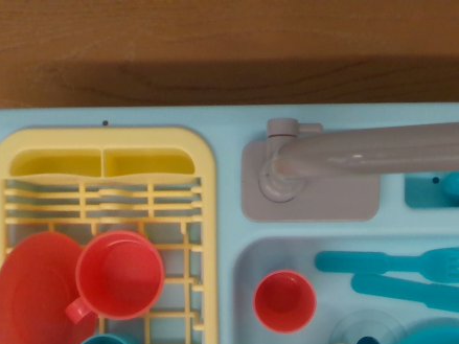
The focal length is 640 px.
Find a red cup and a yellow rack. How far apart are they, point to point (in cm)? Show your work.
Red cup: pixel (284, 301), depth: about 46.2 cm
Yellow rack: pixel (206, 314), depth: about 39.8 cm
Difference across the image: about 5.5 cm
Depth difference = 46.2 - 39.8 = 6.4 cm
Straight-line distance = sqrt(difference across the image^2 + depth difference^2) = sqrt(5.5^2 + 6.4^2) = 8.4 cm
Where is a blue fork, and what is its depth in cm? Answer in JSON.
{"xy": [396, 261], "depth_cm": 45.7}
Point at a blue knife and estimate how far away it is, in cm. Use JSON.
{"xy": [428, 297], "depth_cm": 45.8}
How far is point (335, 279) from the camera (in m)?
0.462
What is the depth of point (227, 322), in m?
0.404
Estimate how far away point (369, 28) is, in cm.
48.9
